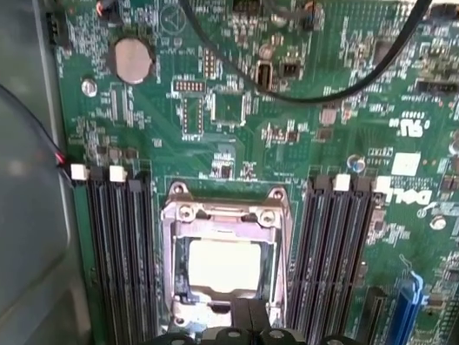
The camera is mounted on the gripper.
the white sticker near column 406, row 161 aperture needed - 0.013 m
the green motherboard near column 188, row 124 depth (from camera) - 0.184 m
